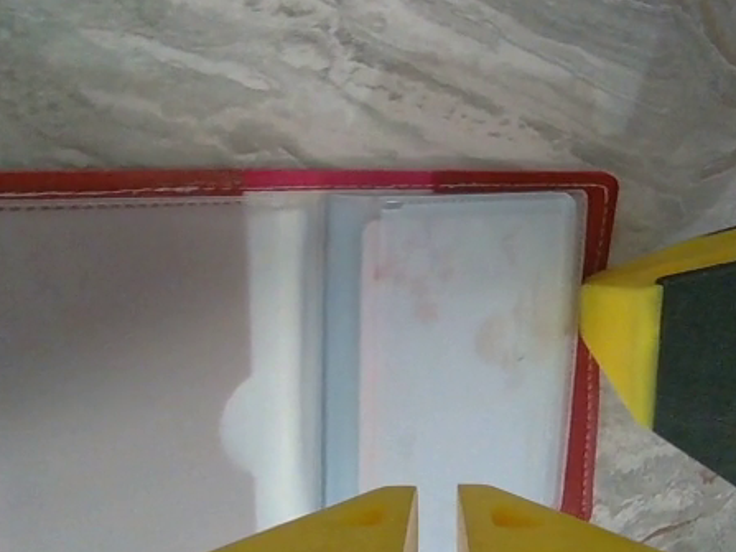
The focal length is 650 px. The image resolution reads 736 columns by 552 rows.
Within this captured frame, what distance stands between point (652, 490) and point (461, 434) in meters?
0.102

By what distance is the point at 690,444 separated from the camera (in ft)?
0.449

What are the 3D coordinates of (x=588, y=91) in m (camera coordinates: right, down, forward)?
(0.057, -0.048, 0.162)

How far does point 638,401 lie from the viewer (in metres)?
0.143

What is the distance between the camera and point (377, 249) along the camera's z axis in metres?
0.138

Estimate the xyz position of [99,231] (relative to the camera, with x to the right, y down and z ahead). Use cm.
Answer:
(-4.8, -0.8, 12.1)

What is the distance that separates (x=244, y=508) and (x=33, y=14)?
0.341 ft

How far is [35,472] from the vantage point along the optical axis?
127 millimetres

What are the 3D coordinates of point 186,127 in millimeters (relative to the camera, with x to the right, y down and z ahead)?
(-34, -28, 124)

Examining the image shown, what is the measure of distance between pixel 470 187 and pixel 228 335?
0.063m

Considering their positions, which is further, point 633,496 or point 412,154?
point 633,496

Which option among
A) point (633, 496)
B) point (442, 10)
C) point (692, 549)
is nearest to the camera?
point (442, 10)

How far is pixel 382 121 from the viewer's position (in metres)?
0.140

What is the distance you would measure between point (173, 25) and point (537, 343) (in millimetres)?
107

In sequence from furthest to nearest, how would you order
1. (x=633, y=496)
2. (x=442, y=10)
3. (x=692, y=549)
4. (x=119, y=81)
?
(x=692, y=549) → (x=633, y=496) → (x=442, y=10) → (x=119, y=81)

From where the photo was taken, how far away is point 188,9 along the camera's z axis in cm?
11.9

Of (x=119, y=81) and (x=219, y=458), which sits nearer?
(x=119, y=81)

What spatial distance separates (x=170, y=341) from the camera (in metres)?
0.132

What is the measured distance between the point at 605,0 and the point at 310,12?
0.079 meters

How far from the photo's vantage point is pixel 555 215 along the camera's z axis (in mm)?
156

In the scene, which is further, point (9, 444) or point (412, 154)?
point (412, 154)

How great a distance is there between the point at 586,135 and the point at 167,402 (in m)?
0.120

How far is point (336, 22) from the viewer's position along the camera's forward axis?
5.16 inches
